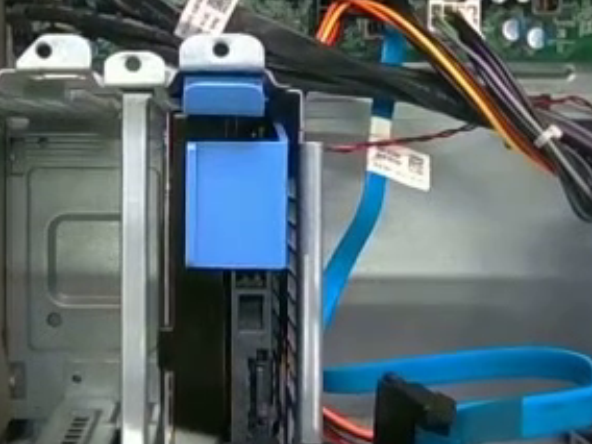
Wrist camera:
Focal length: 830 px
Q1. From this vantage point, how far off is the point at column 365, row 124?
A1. 293 mm

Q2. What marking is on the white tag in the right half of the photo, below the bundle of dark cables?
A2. It has small dark printed text and a square code on it.

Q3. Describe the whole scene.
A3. This looks like the inside of a computer case, with bare metal walls and brackets on the left and a bright blue plastic part near the middle. Black, orange, yellow and purple wires run across the top near a green circuit board. A flat blue cable runs down the right side, and another loops near the bottom by a black connector.

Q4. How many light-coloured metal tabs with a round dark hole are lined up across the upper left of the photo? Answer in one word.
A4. Three

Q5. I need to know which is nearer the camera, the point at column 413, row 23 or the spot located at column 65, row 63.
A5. the spot located at column 65, row 63

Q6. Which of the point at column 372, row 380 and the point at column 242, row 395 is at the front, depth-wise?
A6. the point at column 242, row 395

